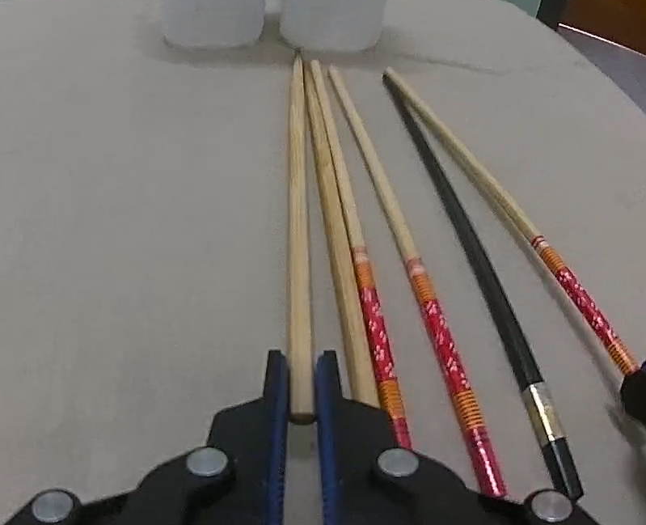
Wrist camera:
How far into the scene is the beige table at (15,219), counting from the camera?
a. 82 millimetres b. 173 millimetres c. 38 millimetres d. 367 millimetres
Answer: b.
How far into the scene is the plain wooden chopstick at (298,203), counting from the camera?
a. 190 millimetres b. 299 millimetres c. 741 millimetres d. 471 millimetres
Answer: a.
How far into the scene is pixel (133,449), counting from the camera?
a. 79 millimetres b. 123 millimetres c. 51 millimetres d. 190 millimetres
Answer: b.
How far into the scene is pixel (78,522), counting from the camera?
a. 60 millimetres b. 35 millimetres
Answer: a.
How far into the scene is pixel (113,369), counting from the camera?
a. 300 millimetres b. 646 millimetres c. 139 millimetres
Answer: c.
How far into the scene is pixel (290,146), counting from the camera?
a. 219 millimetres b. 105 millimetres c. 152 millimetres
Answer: a.
